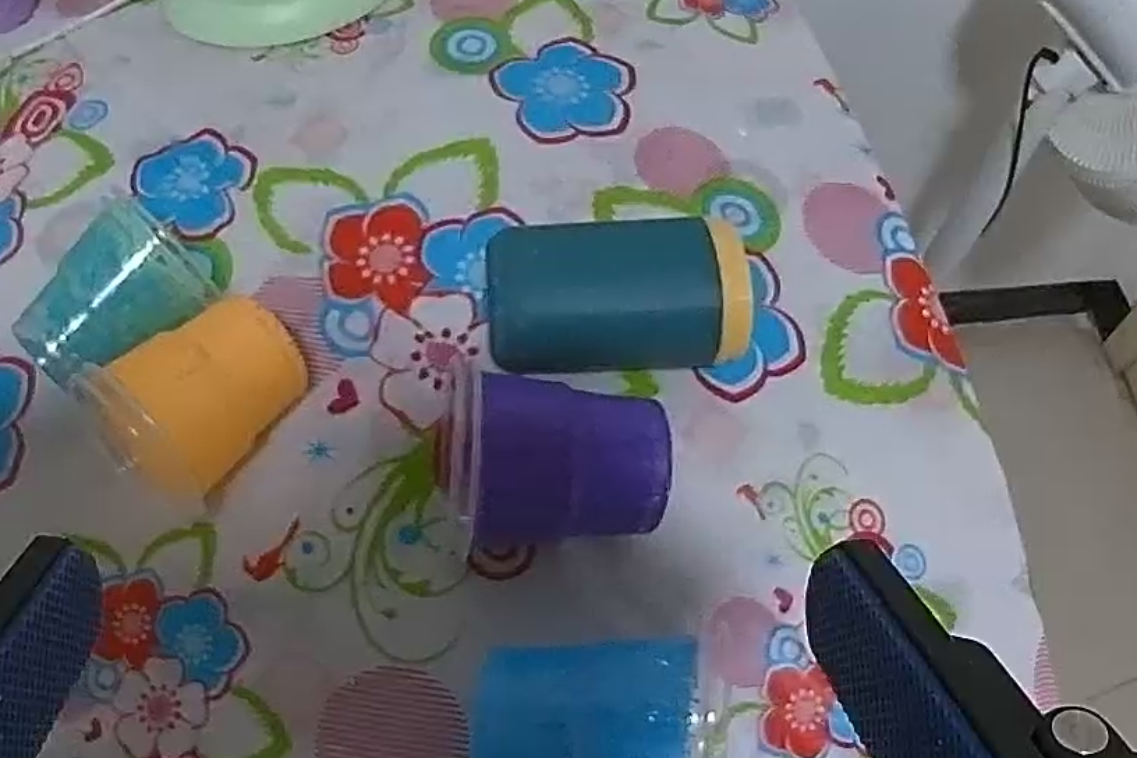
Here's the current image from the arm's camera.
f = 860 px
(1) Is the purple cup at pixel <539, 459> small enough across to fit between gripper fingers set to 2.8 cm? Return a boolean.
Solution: false
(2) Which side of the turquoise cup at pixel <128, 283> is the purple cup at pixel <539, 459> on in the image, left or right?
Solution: right
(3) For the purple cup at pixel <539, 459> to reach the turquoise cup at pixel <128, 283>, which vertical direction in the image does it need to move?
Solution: up
